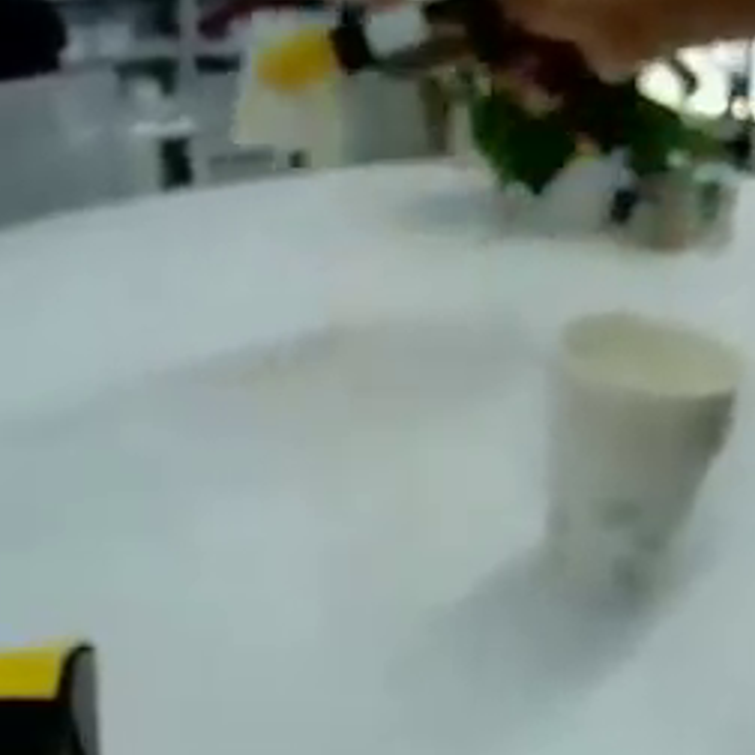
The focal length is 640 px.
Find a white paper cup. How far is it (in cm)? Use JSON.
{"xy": [642, 387], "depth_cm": 20.6}
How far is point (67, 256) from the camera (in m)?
0.705
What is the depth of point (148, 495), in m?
0.304
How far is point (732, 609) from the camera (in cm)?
24.7
